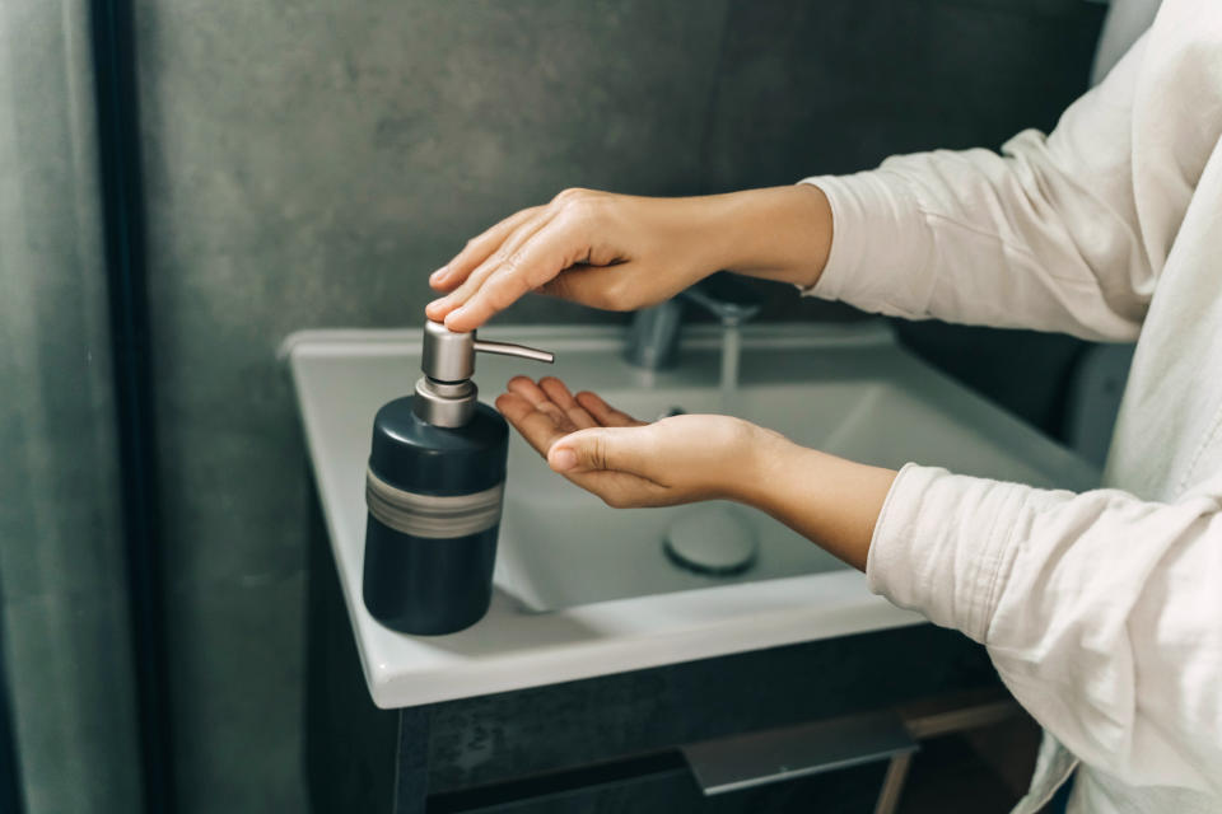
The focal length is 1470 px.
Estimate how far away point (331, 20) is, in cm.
96.8
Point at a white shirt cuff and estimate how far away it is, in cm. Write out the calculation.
Location: (945, 546)
Endpoints: (936, 623), (954, 475)
Size in the image = sqrt((954 - 936)^2 + (623 - 475)^2) = 149 px
Physical size: about 7.1 cm
Depth = focal length * physical size / size in the image = 1470 * 7.1 / 149 = 70.0 cm
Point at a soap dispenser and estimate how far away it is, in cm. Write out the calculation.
Location: (435, 492)
Endpoints: (418, 632), (458, 335)
Size in the image = sqrt((458 - 418)^2 + (632 - 335)^2) = 300 px
Physical size: about 15.2 cm
Depth = focal length * physical size / size in the image = 1470 * 15.2 / 300 = 74.5 cm
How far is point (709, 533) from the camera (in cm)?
103.3
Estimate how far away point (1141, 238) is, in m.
0.86
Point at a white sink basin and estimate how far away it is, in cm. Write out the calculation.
Location: (623, 558)
Endpoints: (336, 546), (1074, 457)
Size in the image = sqrt((1074 - 336)^2 + (546 - 457)^2) = 743 px
Physical size: about 52.0 cm
Depth = focal length * physical size / size in the image = 1470 * 52.0 / 743 = 102.9 cm
